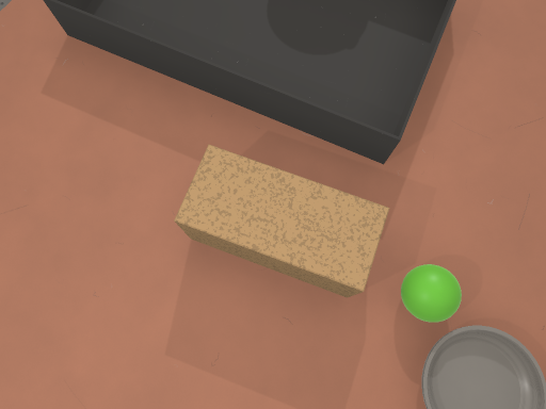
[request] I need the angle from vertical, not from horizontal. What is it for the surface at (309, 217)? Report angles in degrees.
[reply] 90 degrees
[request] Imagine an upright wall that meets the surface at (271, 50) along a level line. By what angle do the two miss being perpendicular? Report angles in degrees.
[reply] 0 degrees
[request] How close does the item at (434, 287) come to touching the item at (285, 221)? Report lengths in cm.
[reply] 3.1 centimeters
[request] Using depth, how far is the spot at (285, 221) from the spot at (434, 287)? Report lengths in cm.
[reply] 10.8 centimeters
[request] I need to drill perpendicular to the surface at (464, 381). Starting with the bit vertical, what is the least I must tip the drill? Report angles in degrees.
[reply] 0 degrees
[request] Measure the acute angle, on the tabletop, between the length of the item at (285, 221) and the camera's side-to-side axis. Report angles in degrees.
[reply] 21 degrees
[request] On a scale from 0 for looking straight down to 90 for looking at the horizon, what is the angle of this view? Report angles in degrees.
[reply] 16 degrees
